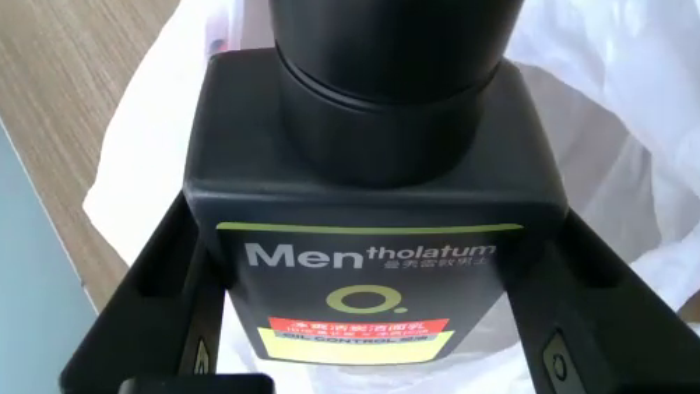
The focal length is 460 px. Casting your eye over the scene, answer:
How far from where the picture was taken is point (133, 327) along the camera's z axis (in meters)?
0.073

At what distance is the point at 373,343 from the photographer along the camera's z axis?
13.2cm

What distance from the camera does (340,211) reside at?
0.259 ft

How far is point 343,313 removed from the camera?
0.114 metres

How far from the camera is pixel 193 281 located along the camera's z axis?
8.3 cm

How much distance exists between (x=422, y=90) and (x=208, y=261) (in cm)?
5.5

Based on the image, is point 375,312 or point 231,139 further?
point 375,312

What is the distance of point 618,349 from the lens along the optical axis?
0.243 ft

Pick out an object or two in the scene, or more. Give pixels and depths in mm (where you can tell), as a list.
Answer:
- bottle [375,193]: 79 mm
- bag [654,109]

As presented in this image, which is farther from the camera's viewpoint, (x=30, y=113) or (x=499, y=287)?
(x=30, y=113)

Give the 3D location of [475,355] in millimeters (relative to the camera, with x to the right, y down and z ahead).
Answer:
(50, 63, 187)

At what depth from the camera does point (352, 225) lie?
82 millimetres

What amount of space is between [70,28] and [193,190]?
0.355 meters

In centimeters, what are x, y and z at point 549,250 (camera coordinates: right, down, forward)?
(3.9, 1.0, 9.3)

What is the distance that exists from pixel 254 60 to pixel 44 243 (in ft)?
3.878

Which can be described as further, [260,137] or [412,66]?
[260,137]

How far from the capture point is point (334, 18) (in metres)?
0.057
